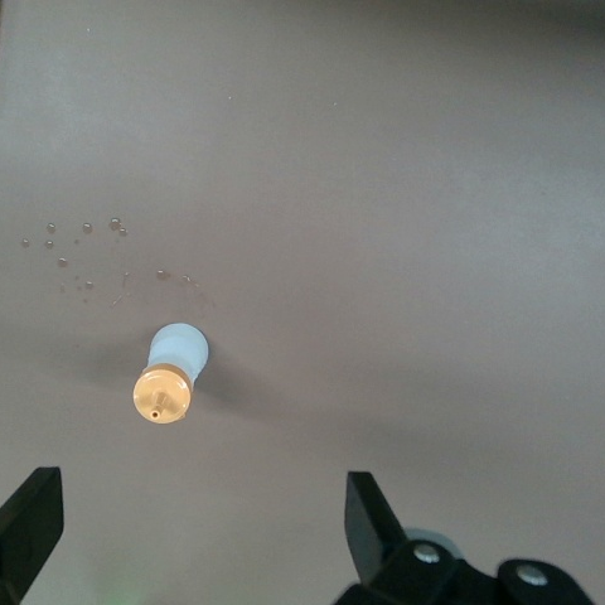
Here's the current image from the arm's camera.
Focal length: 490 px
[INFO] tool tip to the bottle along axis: 36.4 cm.
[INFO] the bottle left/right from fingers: Left by 5.1 cm.
